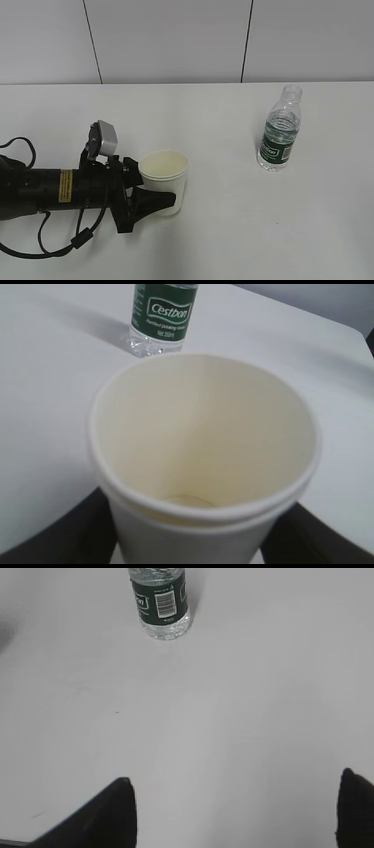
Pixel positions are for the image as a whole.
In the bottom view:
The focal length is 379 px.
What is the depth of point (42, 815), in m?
0.332
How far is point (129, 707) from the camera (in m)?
0.400
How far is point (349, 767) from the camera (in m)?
0.368
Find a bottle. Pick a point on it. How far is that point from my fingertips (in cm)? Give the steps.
Where the fingertips would meet: pixel (238, 801), depth ≈ 12.1 cm
Bottle: pixel (159, 593), depth ≈ 39.9 cm
Forward = object depth - fingertip depth = 39.9 - 12.1 = 27.8 cm
Right of the fingertips ≈ -8.5 cm
Down from the fingertips ≈ -16.0 cm
Distance = √(forward² + right² + down²) = √(27.8² + (-8.5)² + (-16.0)²) = 33.2 cm
